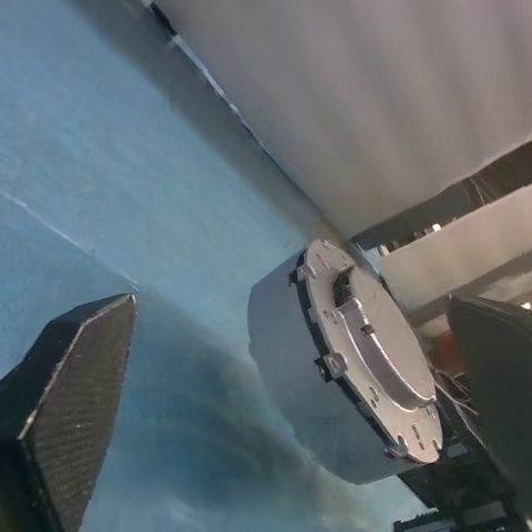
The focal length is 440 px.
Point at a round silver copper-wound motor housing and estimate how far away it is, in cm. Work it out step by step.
Position in the image: (337, 354)
Endpoints: (282, 264), (406, 469)
Apparent size = √((406 - 282)² + (469 - 264)²) = 240 px
Real size ≈ 9.1 cm
Distance = focal length × real size / apparent size = 440 × 9.1 / 240 = 16.7 cm
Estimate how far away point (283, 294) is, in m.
0.18
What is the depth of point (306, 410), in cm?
16.1
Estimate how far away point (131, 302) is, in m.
0.10
